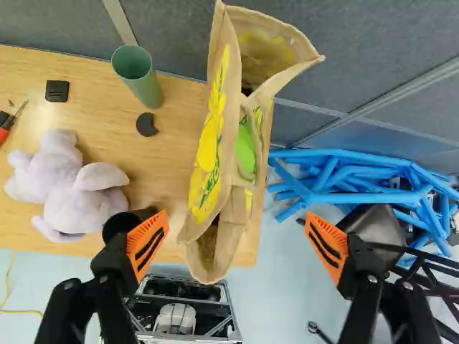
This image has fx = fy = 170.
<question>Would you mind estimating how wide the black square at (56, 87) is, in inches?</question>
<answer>About 2.5 inches.</answer>
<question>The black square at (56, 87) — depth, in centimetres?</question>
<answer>About 49.7 centimetres.</answer>
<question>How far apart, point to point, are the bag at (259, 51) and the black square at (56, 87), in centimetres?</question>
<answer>About 60.6 centimetres.</answer>
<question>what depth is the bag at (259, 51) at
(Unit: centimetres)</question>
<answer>About 37.6 centimetres.</answer>
